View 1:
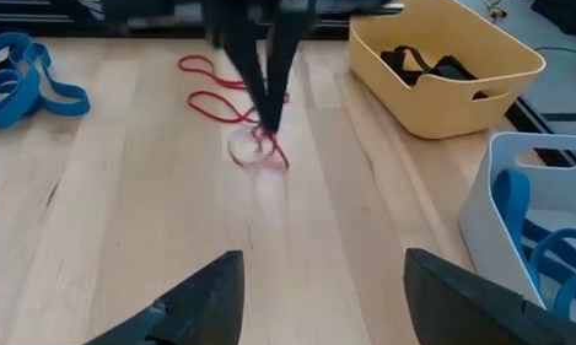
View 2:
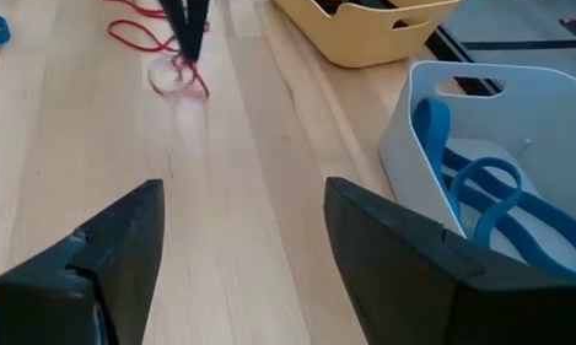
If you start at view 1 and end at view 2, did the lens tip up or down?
down

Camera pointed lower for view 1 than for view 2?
no

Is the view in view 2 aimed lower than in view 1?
yes

